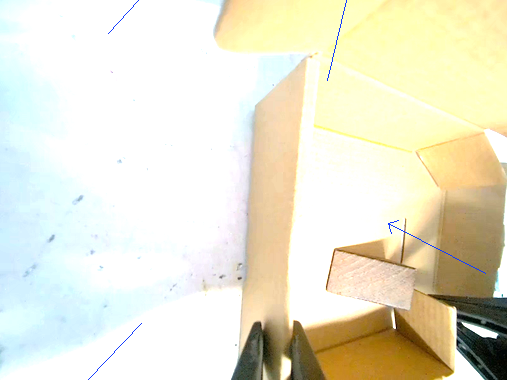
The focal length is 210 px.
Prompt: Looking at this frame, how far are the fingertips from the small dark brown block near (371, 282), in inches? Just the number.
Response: 3.8

